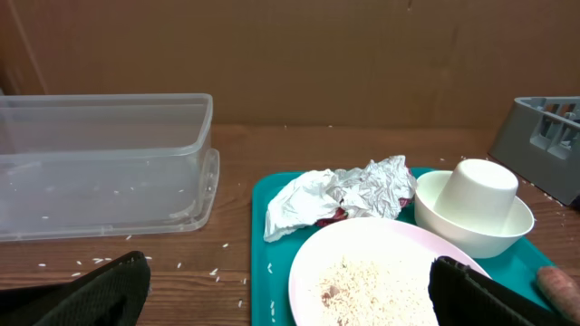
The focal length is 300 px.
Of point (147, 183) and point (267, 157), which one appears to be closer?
point (147, 183)

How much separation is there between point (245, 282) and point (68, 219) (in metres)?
0.212

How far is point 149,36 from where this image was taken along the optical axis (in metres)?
0.527

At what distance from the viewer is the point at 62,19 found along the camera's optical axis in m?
0.509

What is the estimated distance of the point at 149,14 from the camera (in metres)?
0.509

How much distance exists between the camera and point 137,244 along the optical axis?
0.319 metres

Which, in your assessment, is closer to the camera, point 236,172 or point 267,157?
point 236,172

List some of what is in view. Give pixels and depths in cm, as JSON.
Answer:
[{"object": "plain brown wall", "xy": [317, 54], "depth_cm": 55.1}]

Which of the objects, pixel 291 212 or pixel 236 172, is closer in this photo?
pixel 291 212

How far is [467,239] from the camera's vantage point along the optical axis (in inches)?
11.39

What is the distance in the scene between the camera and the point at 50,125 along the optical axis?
0.431 m

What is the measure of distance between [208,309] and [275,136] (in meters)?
0.362

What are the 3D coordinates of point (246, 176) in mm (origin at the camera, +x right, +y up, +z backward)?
(-68, -19, -446)

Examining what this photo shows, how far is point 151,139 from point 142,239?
195mm

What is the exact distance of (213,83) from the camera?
22.60 inches

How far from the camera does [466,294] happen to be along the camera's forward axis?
0.077m

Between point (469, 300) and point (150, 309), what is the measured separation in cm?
26.4

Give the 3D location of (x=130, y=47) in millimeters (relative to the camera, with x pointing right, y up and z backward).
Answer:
(-295, 213, -535)
